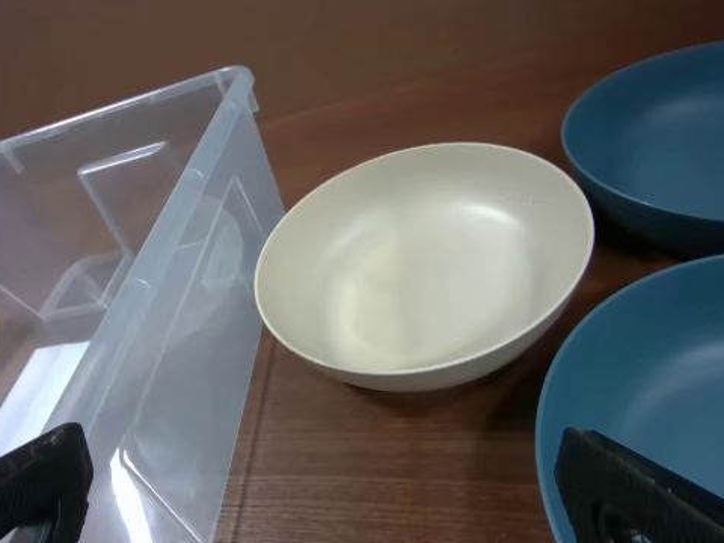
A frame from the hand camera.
The additional distance from the camera to the cream bowl located at (424, 264), beyond point (708, 370), is 4.1 inches.
The real-world distance between the cream bowl located at (424, 264) and point (353, 77) is approximately 13.2 inches.
Out of point (242, 382) and point (439, 489), the one further from the camera is point (242, 382).
Point (561, 216) sits 11.3 inches from the camera.
Measured in 3D, the distance from point (561, 216) to point (242, 382) is 8.5 inches.
From where the picture was taken, point (353, 77) is about 23.0 inches away.
Straight-line distance, point (708, 370) to point (439, 489): 5.5 inches.
From the viewpoint of this photo, point (385, 362) is 11.5 inches away.
